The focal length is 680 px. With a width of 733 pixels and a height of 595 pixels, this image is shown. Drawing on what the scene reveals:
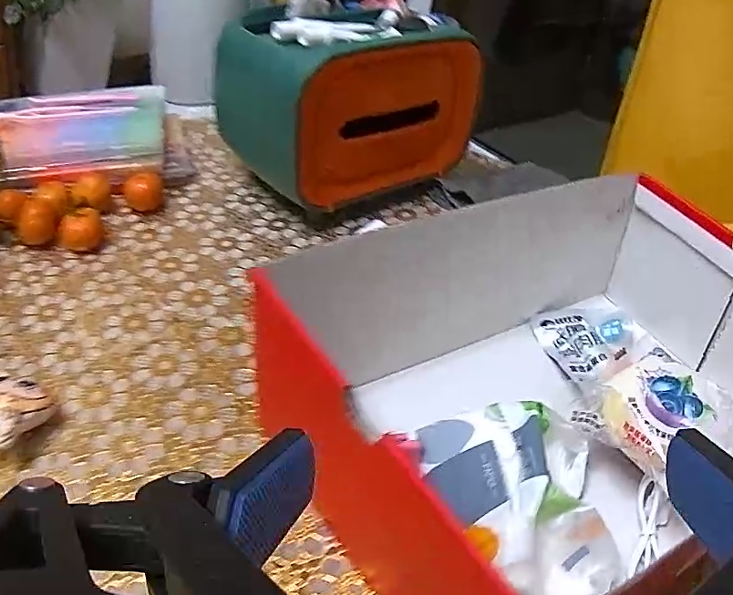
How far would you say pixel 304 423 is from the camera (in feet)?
1.032

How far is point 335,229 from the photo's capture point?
55.2cm

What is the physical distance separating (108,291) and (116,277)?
0.057ft

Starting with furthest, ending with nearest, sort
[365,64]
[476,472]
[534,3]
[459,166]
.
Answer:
1. [534,3]
2. [459,166]
3. [365,64]
4. [476,472]

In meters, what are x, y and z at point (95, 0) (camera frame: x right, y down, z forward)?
(-0.695, -0.707, 1.476)

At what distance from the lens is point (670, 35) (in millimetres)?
546

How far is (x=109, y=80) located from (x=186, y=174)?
138.7 cm

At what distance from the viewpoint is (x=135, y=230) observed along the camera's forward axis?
0.530 meters

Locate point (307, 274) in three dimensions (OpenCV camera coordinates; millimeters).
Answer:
(-29, -11, 339)

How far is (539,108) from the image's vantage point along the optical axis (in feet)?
7.257

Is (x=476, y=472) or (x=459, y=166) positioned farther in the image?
(x=459, y=166)

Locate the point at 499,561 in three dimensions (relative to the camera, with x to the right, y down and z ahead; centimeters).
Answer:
(5.4, 11.4, 27.5)

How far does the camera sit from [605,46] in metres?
2.219

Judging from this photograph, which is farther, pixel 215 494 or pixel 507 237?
pixel 507 237

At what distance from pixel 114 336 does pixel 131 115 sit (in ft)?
0.780

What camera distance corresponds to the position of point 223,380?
0.411m

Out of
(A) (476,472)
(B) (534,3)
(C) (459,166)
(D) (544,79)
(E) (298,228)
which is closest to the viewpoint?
(A) (476,472)

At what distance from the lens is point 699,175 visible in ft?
1.867

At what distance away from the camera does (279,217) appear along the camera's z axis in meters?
0.559

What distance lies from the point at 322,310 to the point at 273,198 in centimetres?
24.8

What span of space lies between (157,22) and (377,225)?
54.16 inches

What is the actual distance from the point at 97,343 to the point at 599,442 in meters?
0.323
